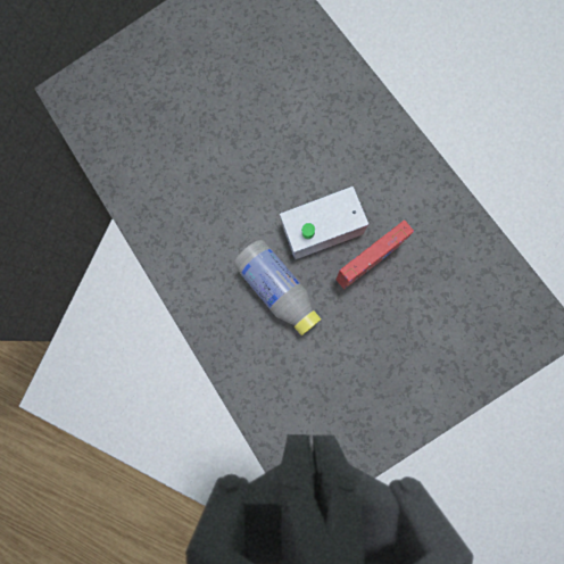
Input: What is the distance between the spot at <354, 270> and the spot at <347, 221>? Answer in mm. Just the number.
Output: 64
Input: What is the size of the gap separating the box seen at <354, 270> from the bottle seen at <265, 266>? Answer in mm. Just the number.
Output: 40
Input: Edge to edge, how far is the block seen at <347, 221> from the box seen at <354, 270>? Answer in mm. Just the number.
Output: 23
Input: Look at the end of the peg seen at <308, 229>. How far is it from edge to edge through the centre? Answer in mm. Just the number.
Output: 16
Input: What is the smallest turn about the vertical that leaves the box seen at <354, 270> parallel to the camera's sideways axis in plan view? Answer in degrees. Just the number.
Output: 38
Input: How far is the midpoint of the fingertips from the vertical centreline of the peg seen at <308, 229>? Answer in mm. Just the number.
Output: 168
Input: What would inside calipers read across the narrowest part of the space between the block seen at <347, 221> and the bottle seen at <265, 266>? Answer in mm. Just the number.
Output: 17
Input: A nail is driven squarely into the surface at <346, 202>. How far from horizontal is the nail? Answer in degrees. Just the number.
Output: 90
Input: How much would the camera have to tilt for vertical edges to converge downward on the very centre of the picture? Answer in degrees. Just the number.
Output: 11
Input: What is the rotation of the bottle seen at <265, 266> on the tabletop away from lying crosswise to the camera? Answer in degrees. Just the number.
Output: 50
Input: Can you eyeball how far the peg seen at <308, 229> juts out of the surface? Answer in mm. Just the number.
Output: 13
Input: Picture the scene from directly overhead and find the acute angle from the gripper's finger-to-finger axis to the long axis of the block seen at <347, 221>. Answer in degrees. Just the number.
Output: 20
